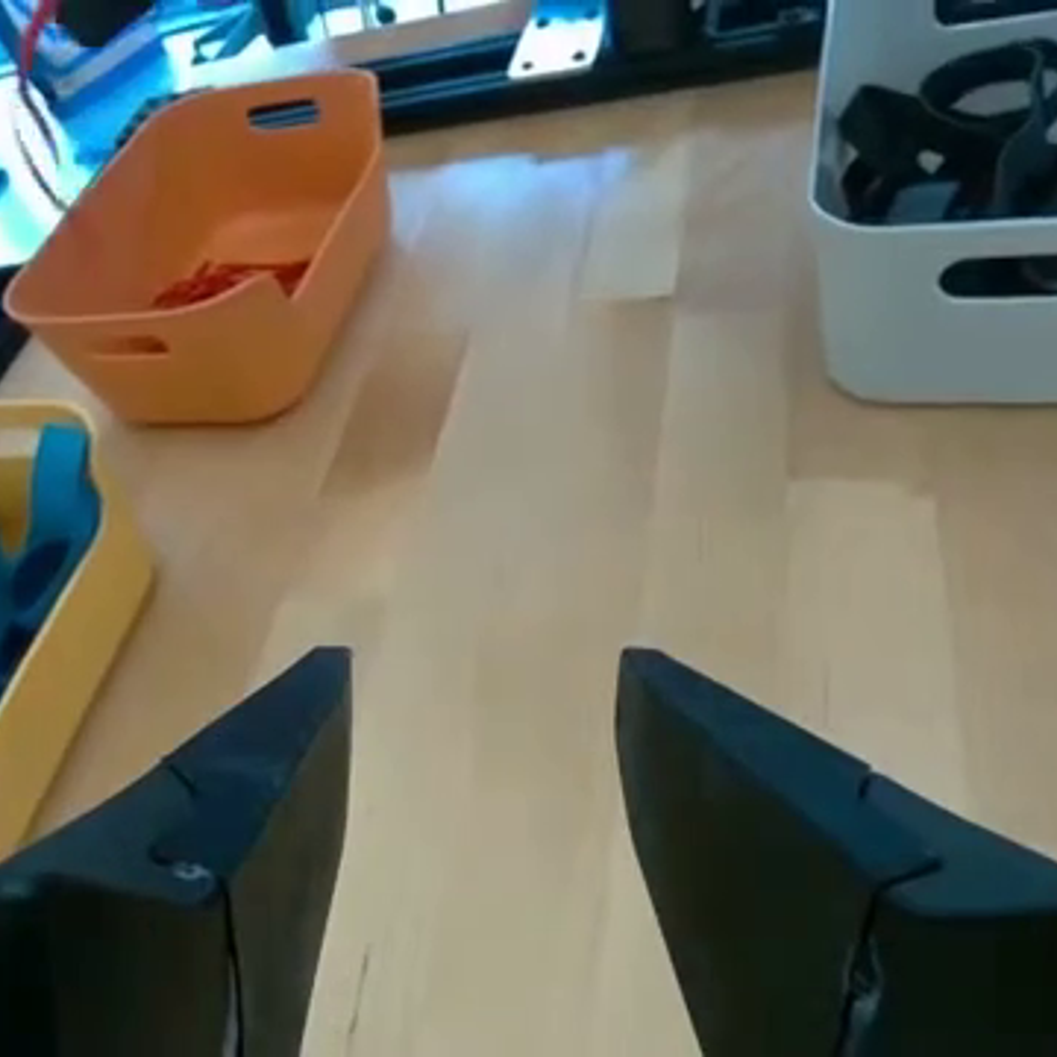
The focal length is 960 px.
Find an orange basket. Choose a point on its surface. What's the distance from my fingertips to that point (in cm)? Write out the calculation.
Where the fingertips would meet: pixel (481, 704), depth ≈ 11.0 cm
Orange basket: pixel (245, 177), depth ≈ 56.4 cm
Ahead = object depth − fingertip depth = 56.4 − 11.0 = 45.4 cm
Right of the fingertips ≈ -9.8 cm
Down from the fingertips ≈ -23.3 cm
Straight-line distance = √(ahead² + right² + down²) = √(45.4² + (-9.8)² + (-23.3)²) = 52.0 cm
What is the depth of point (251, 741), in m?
0.081
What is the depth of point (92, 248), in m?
0.497
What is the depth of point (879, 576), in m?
0.309
